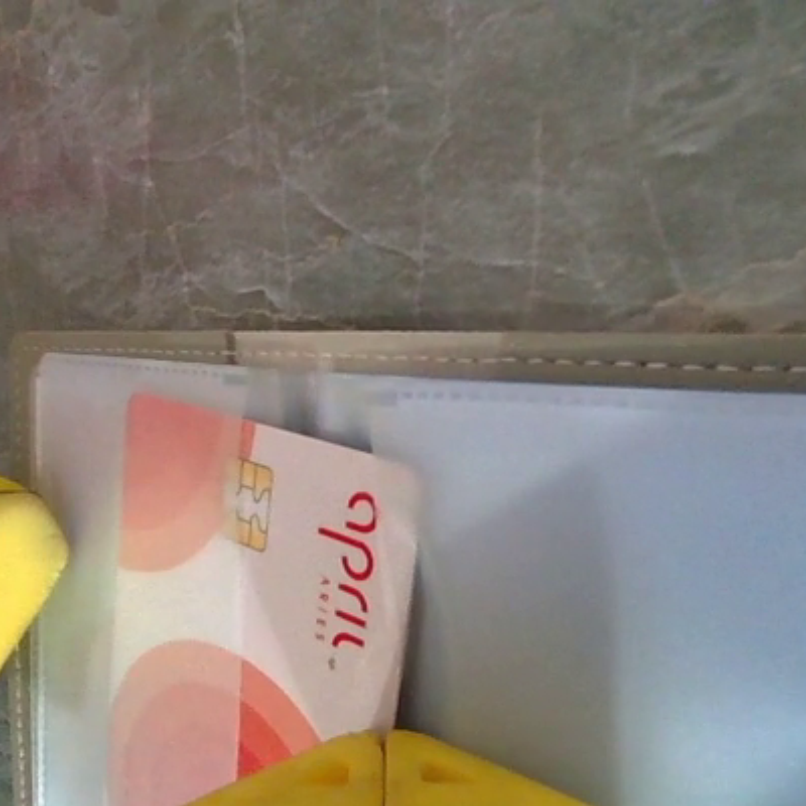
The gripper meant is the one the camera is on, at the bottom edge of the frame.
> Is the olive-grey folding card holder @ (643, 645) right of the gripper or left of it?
Relative to the gripper, the olive-grey folding card holder @ (643, 645) is on the right.
